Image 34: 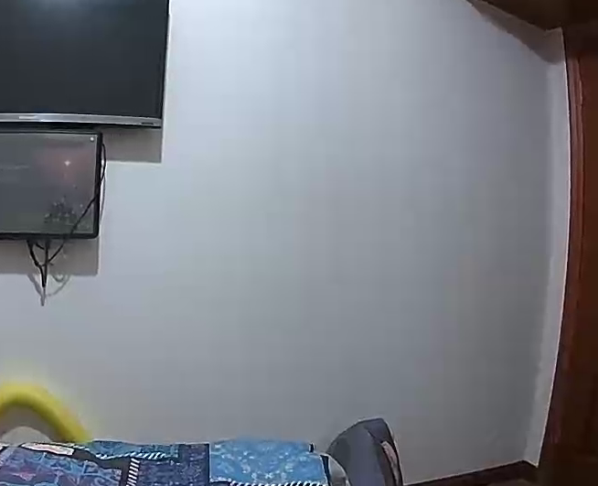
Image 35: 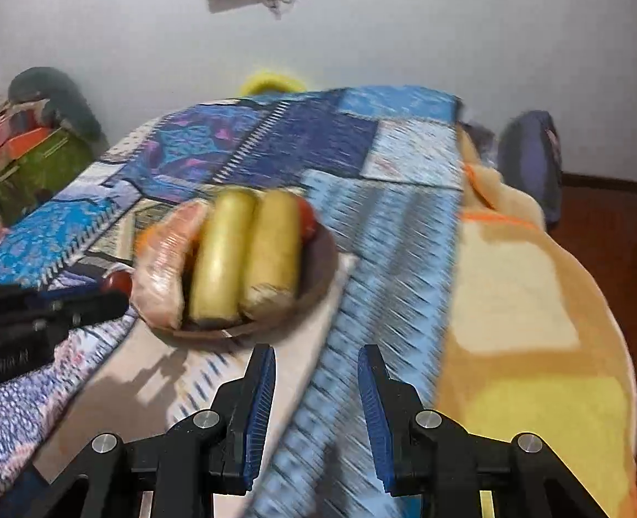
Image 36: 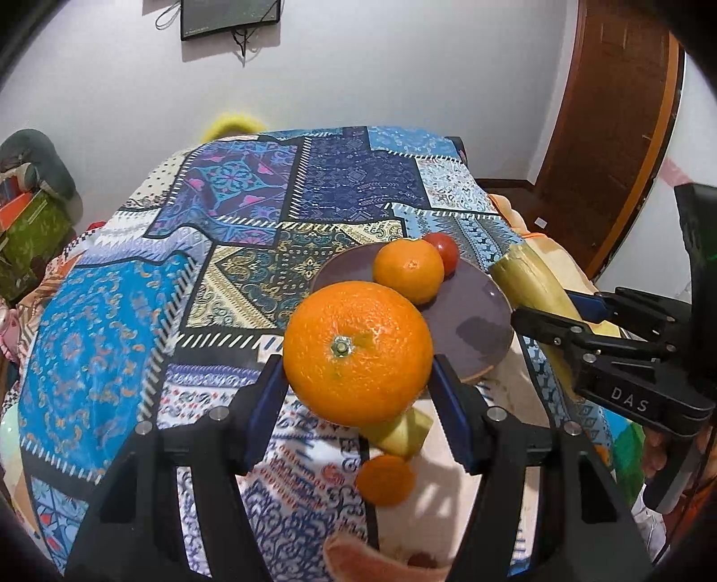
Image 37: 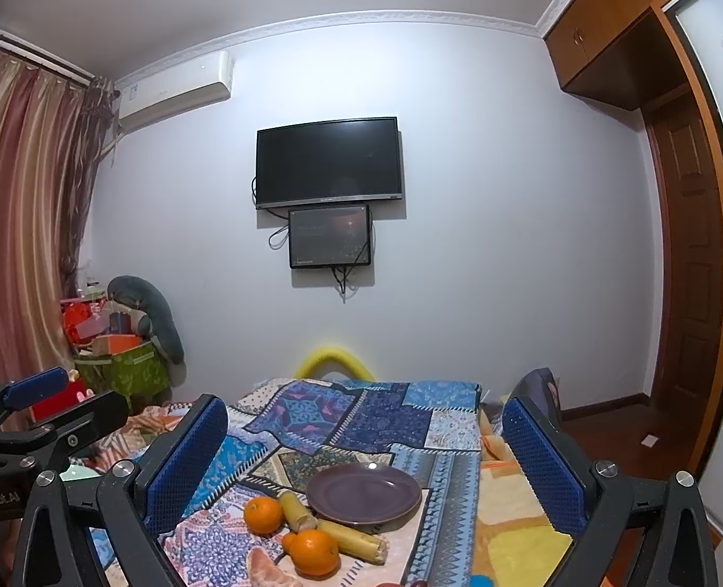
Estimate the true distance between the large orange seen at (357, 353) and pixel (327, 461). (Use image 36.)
0.12 m.

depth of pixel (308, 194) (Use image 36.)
0.39 m.

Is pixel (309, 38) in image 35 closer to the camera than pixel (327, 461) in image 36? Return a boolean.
False

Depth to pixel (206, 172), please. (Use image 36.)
0.35 m.

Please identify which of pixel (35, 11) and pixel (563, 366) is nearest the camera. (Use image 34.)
Pixel (35, 11).

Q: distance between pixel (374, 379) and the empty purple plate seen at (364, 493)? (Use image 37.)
1.15 m.

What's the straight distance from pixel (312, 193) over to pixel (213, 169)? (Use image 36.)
0.17 m.

